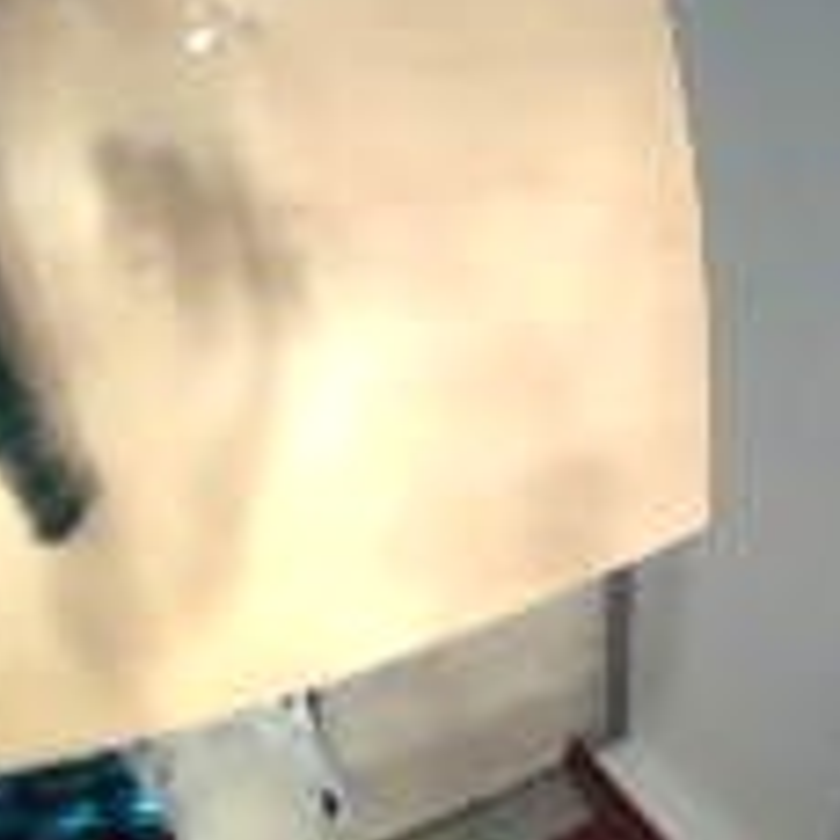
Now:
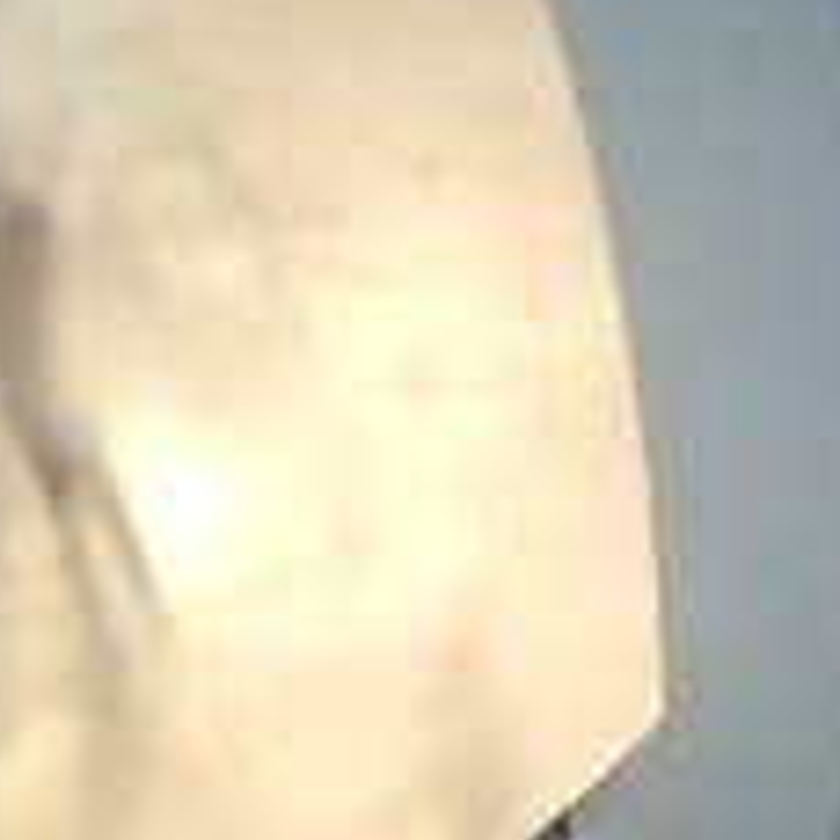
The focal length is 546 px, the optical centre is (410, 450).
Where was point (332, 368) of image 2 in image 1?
[475, 159]
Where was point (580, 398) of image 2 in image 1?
[654, 220]
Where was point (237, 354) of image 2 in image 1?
[416, 140]
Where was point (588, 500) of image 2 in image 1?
[654, 300]
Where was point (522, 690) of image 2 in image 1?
[585, 434]
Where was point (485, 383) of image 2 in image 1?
[580, 190]
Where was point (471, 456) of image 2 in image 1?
[564, 238]
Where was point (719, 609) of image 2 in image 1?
[796, 516]
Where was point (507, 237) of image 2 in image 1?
[605, 94]
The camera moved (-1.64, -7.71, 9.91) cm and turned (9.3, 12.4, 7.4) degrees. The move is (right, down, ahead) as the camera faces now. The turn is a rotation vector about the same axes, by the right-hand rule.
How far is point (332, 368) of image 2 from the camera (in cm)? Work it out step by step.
Match in image 1: (475, 159)
Lens distortion: too large to triangulate
Estimated depth ≈ 18.0 cm
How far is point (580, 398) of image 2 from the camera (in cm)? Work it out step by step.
Match in image 1: (654, 220)
Lens distortion: too large to triangulate
Estimated depth ≈ 24.8 cm
